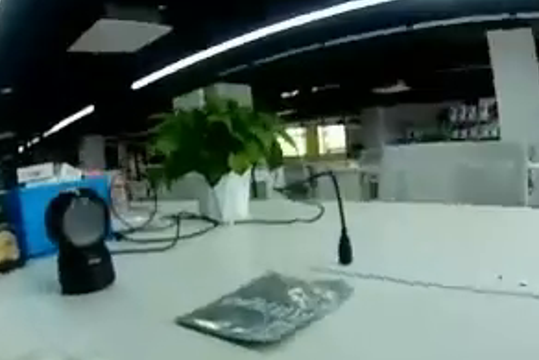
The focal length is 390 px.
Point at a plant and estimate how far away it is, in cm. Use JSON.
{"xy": [226, 135], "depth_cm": 89.7}
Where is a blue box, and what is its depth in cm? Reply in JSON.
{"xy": [24, 204], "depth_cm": 72.9}
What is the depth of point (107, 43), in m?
4.03
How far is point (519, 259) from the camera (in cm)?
40.4
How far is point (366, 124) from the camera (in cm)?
519.8
